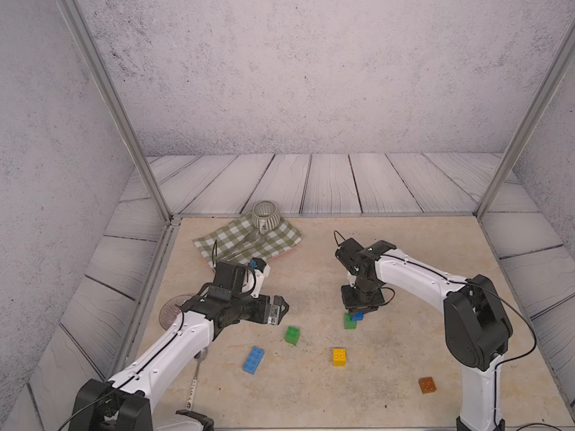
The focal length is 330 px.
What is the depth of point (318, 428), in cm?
78.3
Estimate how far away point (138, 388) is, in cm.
43.5
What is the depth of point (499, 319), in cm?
53.6
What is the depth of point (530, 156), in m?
1.00
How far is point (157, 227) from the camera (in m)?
1.23
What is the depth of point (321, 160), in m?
1.10
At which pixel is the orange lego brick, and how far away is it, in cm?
(426, 384), 82.7 cm
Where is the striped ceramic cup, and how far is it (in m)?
(266, 217), 1.131 m
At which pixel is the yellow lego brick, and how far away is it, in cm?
(339, 355), 85.5 cm
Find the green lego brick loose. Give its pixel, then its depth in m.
(292, 334), 0.900 m
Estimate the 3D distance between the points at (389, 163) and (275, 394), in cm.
79.2
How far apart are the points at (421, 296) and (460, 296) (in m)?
0.08
